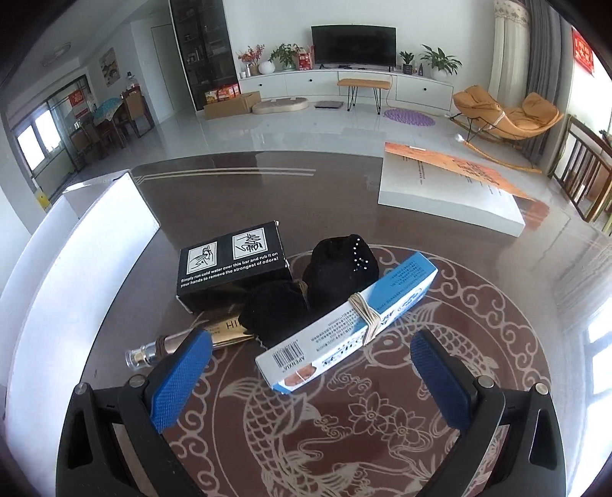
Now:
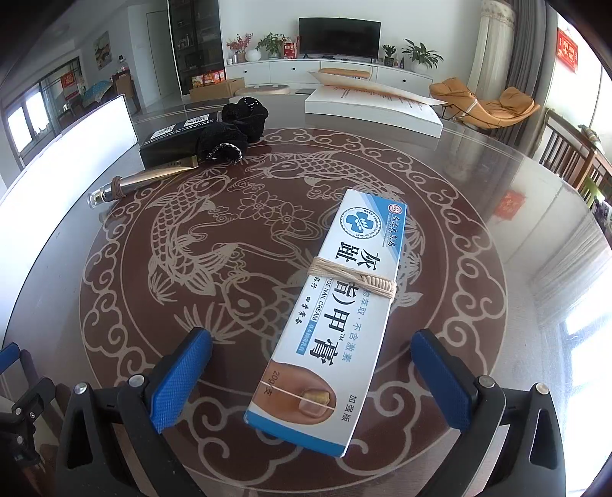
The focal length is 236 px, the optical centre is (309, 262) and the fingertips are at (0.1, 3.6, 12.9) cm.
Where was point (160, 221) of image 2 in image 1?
[252, 425]
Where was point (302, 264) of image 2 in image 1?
[417, 474]
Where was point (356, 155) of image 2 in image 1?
[457, 309]
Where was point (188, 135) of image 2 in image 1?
[242, 281]
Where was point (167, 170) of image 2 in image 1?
[228, 334]
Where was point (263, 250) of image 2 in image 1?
[383, 468]
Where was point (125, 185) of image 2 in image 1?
[173, 350]
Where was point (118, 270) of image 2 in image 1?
[221, 476]
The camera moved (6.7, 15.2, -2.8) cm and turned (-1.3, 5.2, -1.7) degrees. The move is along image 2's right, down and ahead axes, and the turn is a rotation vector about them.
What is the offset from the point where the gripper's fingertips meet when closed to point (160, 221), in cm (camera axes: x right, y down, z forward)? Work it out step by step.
In image 1: (252, 425)
Lens distortion: too large to triangulate
Estimated depth: about 16.8 cm
Right of the camera: about -12.6 cm
Down from the camera: about -3.5 cm
From the fingertips = (right, down, depth) - fingertips = (-12.6, -3.5, 16.8) - (0.1, 3.6, 12.9) = (-12.7, -7.1, 3.9) cm
Would closing now pinch that exact spot? no
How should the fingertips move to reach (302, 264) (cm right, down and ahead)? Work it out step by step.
In image 1: (417, 474)
Lens distortion: too large to triangulate
Estimated depth: about 14.2 cm
Right of the camera = (x - centre x) * depth / focal length = (302 - 309) * 14.2 / 236 = -0.4 cm
Down from the camera = (y - centre y) * depth / focal length = (264 - 262) * 14.2 / 236 = 0.1 cm
From the fingertips = (right, down, depth) - fingertips = (-0.4, 0.1, 14.2) - (0.1, 3.6, 12.9) = (-0.5, -3.5, 1.3) cm
Would closing now pinch that exact spot? no
